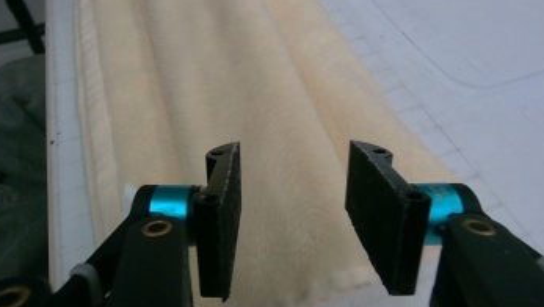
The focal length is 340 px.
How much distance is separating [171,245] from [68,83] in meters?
0.238

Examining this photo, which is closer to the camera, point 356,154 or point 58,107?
point 356,154

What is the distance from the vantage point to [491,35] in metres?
0.274

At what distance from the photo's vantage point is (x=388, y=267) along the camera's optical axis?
0.262ft

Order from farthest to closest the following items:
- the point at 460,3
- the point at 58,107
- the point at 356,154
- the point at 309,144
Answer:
the point at 460,3 > the point at 58,107 > the point at 309,144 > the point at 356,154

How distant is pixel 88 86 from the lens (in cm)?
24.5

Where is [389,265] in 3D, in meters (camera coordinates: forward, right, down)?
(0.079, 0.027, 0.026)

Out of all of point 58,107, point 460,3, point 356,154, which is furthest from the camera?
point 460,3

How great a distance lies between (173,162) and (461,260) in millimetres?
174

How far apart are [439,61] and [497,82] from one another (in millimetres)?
41

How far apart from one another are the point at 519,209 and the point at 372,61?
0.134 m

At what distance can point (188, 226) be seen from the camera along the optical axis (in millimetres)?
75

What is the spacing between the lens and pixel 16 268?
233 mm

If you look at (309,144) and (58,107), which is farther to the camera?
(58,107)

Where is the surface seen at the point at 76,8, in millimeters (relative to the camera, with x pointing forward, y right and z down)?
(301, -177, -131)

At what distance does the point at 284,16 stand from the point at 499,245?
0.805 ft

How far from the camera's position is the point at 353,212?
10.8cm

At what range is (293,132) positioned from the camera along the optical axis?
194 mm

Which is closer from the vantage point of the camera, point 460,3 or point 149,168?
point 149,168

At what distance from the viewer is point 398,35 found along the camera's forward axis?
0.902 ft

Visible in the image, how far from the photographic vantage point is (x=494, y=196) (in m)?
0.196

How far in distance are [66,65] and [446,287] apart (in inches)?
11.38

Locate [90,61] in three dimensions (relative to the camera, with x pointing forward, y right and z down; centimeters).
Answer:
(26.0, -14.2, -7.2)
